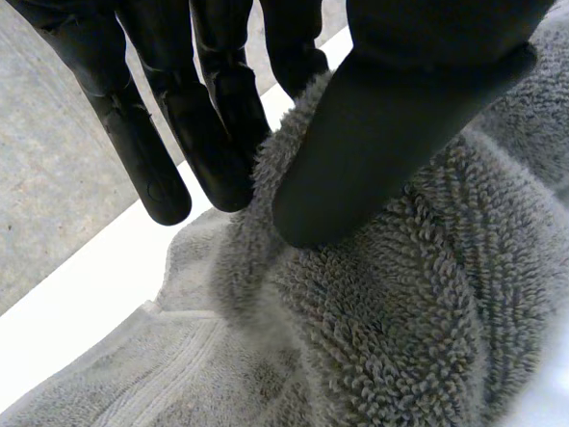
> closer to camera: the spot at pixel [21, 360] or the spot at pixel [35, 212]?
spot at pixel [21, 360]
> distance the spot at pixel [21, 360] and the spot at pixel [2, 302]
Give it in metres.
0.200
> From where this photo was taken, how far away is the spot at pixel [2, 302] (metres)?
0.604
> Between the spot at pixel [10, 80] and the spot at pixel [35, 212], what's the distance (metres)?
0.211
> how far between the spot at pixel [60, 166] and the spot at pixel [23, 173]
Give it in metres.
0.055
